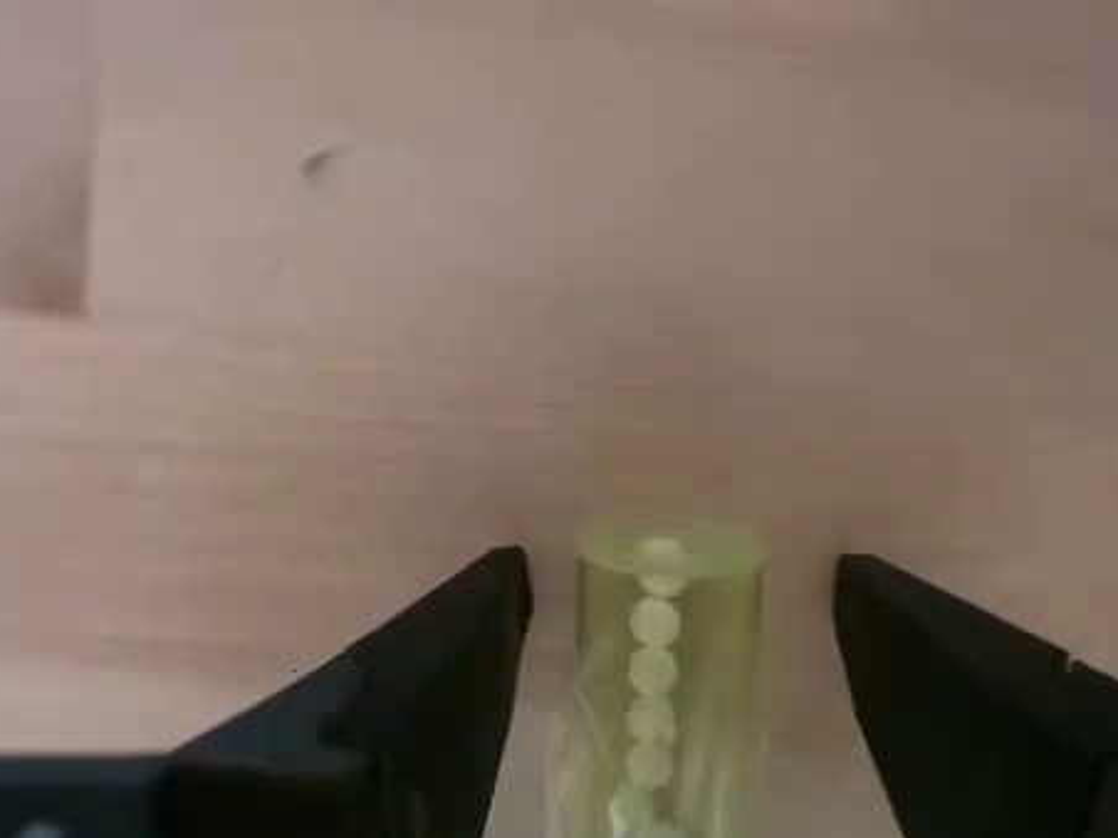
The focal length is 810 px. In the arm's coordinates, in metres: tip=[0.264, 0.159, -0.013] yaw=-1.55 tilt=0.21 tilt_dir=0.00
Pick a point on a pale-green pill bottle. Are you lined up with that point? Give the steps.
Pale-green pill bottle: at (664, 681)
Where the gripper would land: (688, 585)
Gap right in the picture ≈ -0.004 m
Gap up in the picture ≈ -0.011 m
Picture right, in the arm's axes = (cos(yaw), sin(yaw)) = (cos(-1.55), sin(-1.55)) = (0.021, -1.000)
Picture up, in the arm's axes = (-sin(yaw), cos(yaw)) = (1.000, 0.021)
Move = gap right × picture right + gap up × picture up = -0.004 × (0.021, -1.000) + (-0.011) × (1.000, 0.021) = (-0.011, 0.004) m
Target = tip + move = (0.264, 0.159) + (-0.011, 0.004) = (0.253, 0.163) m
Length of the move = √((-0.011)² + 0.004²) = 0.012 m
Lined up (within 0.02 m)? 0.012 < 0.02, so yes
